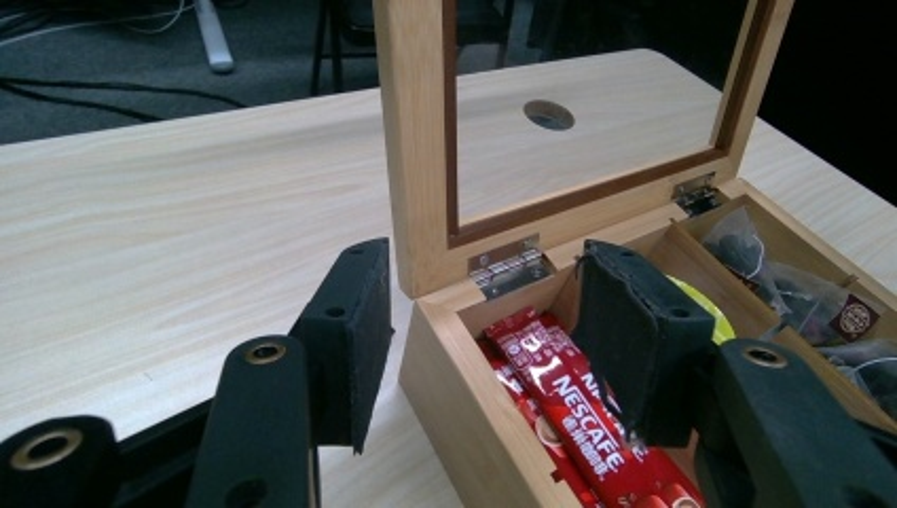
need width of the hinge at (508,267) 1.7 centimetres
How much distance separates the camera from the lid at (580,132)? 20.9 centimetres
Give the depth of the hinge at (508,267) relative to the camera. 20.1 centimetres
